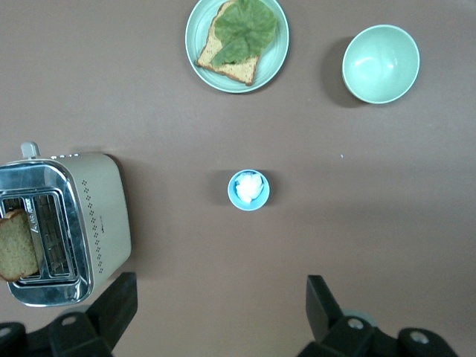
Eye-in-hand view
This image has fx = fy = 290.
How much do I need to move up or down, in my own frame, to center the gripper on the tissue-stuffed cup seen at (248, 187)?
That's 0.5 inches up, gripper frame.
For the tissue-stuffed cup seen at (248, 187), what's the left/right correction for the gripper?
About 1.0 inches right.
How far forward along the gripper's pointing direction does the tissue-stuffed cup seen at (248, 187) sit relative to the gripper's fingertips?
That'd be 16.8 inches.
